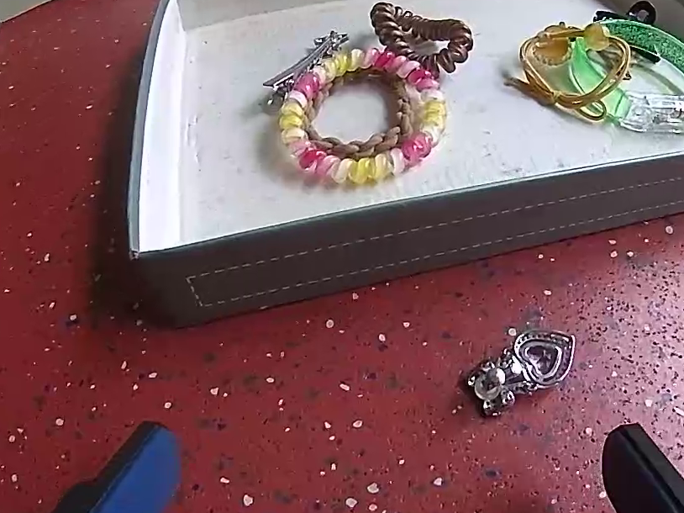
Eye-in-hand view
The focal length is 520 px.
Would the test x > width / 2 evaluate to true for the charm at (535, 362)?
yes

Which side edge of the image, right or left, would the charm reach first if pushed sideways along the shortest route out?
right

